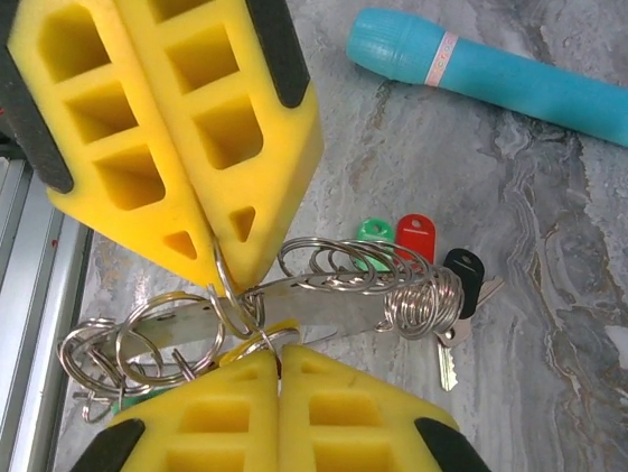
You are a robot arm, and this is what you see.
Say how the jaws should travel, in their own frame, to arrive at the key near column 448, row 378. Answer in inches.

3.4 inches right / 4.0 inches down / 3.6 inches forward

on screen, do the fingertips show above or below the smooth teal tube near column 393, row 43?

below

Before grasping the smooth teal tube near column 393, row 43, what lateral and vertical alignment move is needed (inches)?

3.2 inches right / 1.8 inches up

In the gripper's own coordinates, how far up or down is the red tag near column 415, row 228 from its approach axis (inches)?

1.7 inches down

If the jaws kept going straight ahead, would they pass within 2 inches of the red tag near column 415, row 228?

no

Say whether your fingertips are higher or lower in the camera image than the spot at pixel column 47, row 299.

lower

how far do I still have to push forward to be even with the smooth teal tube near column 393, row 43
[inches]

about 9.6 inches

